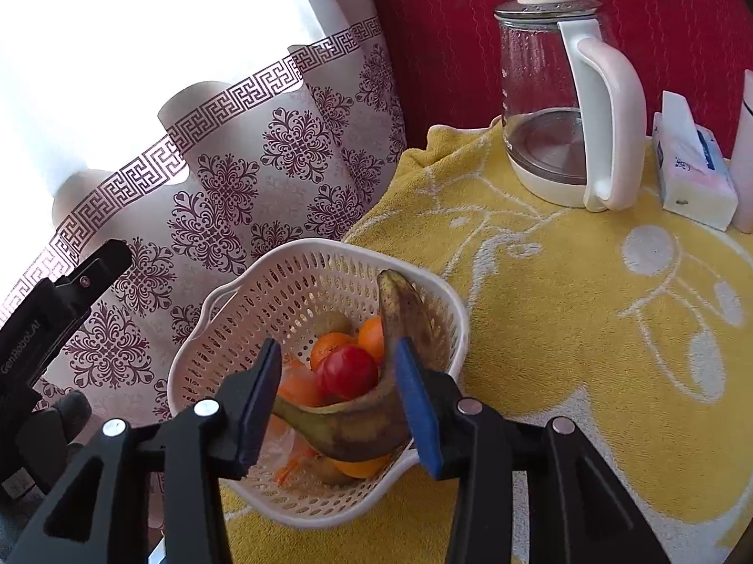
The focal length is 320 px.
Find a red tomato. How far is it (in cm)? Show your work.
Location: (347, 372)
Edges: (321, 391), (371, 357)
Apparent size = √((371 - 321)² + (391 - 357)²) = 60 px
Physical size ≈ 3.7 cm
Depth = focal length × physical size / apparent size = 320 × 3.7 / 60 = 19.7 cm
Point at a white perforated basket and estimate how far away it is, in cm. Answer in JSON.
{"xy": [304, 278], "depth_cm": 25.6}
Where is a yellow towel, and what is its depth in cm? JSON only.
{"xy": [549, 275], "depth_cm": 21.1}
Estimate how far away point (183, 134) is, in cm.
42.7
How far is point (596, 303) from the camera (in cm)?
17.7
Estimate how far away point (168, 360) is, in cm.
39.4
